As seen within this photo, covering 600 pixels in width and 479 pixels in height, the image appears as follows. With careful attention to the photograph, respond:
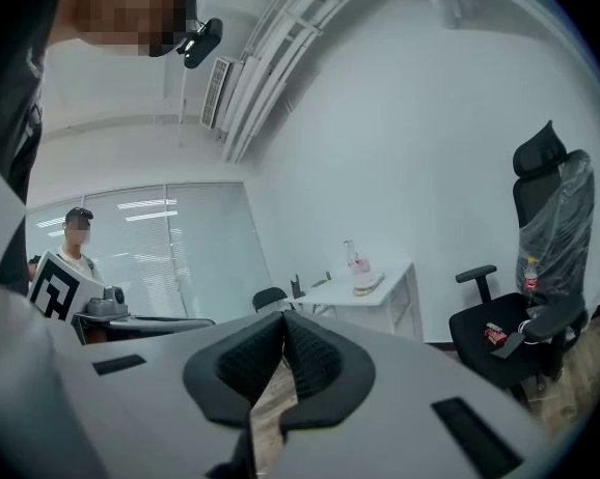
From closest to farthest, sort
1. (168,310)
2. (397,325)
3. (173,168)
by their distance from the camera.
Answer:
1. (397,325)
2. (168,310)
3. (173,168)

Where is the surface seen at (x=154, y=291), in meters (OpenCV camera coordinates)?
(-1.498, 0.566, 1.199)

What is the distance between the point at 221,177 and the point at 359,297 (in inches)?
86.82

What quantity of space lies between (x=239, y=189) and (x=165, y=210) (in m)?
1.036

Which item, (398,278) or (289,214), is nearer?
(398,278)

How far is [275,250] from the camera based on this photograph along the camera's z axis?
2125 mm

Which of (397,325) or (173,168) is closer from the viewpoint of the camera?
(397,325)

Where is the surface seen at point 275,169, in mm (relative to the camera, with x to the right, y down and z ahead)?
(-318, -943, 1972)

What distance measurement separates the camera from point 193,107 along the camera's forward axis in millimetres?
1486

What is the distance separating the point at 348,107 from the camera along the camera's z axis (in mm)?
1055

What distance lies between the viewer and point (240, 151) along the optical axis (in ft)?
6.527

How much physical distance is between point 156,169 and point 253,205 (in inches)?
56.98

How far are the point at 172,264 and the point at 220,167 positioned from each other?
1.503 meters

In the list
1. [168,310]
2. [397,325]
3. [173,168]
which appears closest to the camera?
[397,325]

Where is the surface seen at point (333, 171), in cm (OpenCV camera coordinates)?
(30.8, -60.3, 132.3)

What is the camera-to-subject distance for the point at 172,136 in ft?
5.392

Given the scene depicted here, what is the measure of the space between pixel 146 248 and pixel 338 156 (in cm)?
215.9

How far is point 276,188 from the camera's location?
6.640ft

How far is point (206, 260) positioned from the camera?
5.280 ft

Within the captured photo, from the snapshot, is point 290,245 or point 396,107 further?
point 290,245

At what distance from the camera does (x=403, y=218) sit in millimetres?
980

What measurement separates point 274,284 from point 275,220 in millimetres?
879

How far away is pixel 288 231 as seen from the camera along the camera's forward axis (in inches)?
78.69
